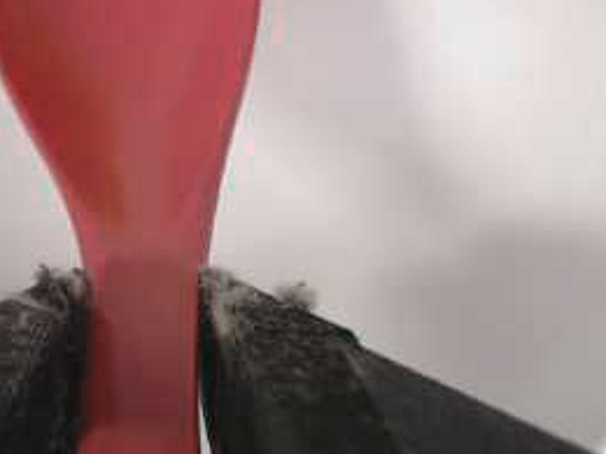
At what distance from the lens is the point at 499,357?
199mm

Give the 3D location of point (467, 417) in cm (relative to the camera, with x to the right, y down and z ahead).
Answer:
(1.1, 1.3, 10.2)

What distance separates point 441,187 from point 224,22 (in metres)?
0.05

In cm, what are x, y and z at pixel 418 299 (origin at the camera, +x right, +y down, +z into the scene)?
(1.6, 1.0, 21.0)

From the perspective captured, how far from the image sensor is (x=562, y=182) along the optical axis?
202mm

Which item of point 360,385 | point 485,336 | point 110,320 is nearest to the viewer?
point 360,385

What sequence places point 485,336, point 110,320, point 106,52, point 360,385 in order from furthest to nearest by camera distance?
point 485,336 > point 106,52 > point 110,320 > point 360,385

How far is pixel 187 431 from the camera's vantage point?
0.448 feet

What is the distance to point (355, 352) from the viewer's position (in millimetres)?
122

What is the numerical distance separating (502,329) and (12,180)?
0.08 m

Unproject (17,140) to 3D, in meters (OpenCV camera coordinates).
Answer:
(-0.043, -0.013, 0.226)

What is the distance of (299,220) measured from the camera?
22.3 centimetres

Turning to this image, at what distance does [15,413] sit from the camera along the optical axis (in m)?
0.10

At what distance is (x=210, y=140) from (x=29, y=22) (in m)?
0.03

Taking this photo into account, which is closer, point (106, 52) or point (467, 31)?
point (106, 52)

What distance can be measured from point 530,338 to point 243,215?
5.0cm

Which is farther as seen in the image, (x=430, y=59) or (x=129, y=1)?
(x=430, y=59)

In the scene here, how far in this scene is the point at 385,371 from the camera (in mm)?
115

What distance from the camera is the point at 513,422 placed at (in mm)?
102

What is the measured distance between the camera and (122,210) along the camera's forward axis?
0.16 metres

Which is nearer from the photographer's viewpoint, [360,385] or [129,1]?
[360,385]

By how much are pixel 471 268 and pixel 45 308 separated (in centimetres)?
8.6
